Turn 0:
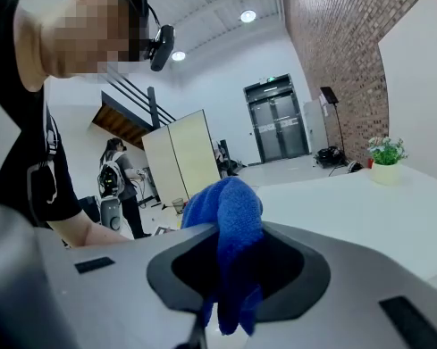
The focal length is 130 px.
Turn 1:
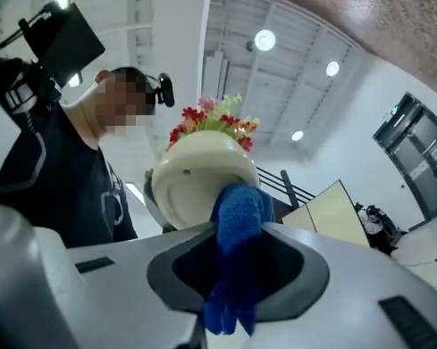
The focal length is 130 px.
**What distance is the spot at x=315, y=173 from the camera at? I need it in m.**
5.30 m

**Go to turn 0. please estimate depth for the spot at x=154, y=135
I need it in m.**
3.01 m

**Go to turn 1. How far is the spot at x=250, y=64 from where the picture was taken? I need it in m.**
3.55 m

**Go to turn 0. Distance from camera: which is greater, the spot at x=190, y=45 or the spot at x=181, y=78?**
the spot at x=181, y=78

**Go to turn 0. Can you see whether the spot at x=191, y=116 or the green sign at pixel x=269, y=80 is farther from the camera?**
the green sign at pixel x=269, y=80

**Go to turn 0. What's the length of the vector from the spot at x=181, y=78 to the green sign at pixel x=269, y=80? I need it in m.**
4.20 m

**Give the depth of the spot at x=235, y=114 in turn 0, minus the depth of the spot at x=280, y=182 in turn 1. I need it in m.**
0.92 m

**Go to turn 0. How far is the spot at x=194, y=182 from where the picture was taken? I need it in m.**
2.92 m

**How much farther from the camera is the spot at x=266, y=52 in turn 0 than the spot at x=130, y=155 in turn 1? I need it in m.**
1.17 m

